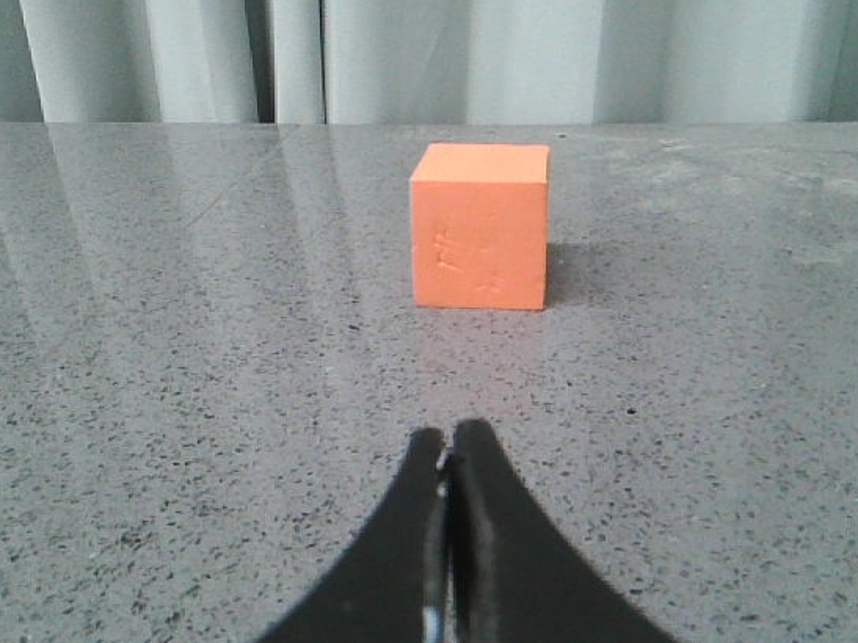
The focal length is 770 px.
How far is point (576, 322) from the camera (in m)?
0.339
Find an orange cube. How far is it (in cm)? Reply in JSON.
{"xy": [479, 195], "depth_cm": 33.1}
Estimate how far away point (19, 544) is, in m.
0.227
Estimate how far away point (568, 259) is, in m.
0.401
